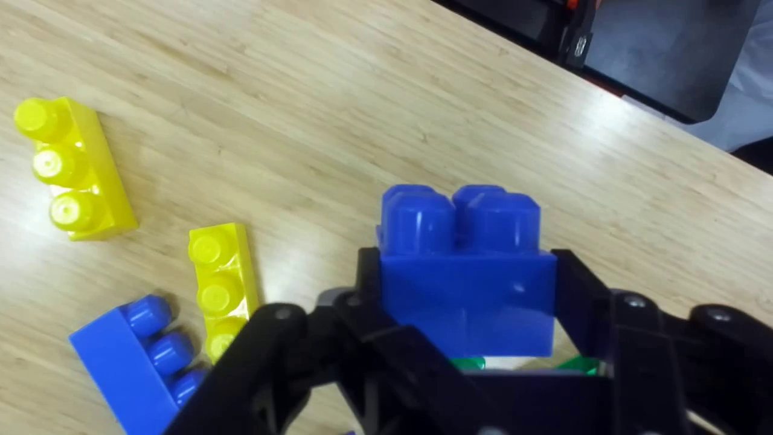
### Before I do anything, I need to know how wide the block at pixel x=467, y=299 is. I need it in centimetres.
6.0

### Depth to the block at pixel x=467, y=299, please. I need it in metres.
0.151

